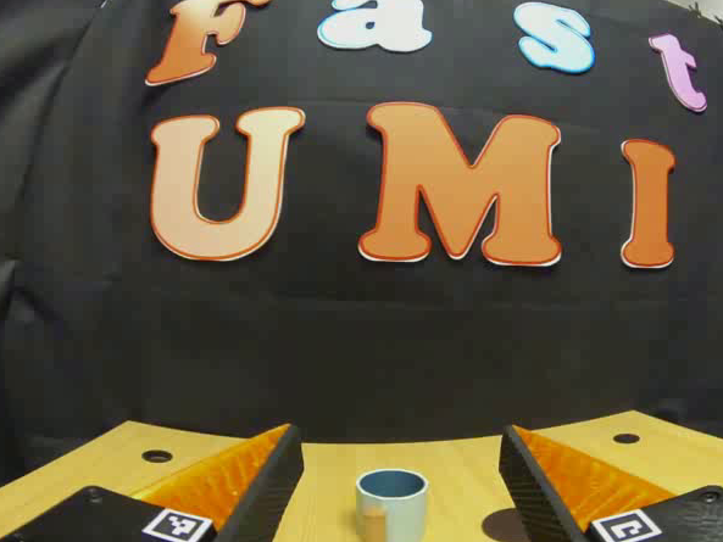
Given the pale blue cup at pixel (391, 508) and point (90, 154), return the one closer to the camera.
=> The pale blue cup at pixel (391, 508)
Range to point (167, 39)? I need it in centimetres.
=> 70.0 centimetres
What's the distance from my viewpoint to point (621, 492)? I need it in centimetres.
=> 7.1 centimetres
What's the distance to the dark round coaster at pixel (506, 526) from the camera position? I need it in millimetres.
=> 347 millimetres
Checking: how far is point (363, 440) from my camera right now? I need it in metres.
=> 0.688 metres
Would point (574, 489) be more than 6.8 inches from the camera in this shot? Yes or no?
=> No
